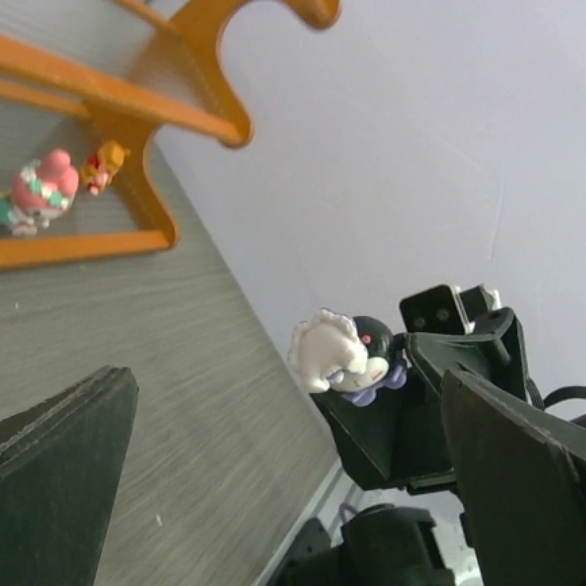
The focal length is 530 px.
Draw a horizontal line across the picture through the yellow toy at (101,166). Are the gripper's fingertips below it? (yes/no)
Yes.
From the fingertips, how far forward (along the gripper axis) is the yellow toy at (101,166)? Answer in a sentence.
Along the tool axis, the yellow toy at (101,166) sits beyond the tool tip by 351 mm.
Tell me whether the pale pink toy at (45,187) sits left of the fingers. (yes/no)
Yes.
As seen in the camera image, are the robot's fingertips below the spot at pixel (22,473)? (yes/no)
No.
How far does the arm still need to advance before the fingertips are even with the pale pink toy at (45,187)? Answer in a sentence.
The approach-axis offset between the TCP and the pale pink toy at (45,187) is 233 mm.
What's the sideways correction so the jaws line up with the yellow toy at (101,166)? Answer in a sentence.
To line the gripper up with the yellow toy at (101,166), it needs to move 181 mm to the left.
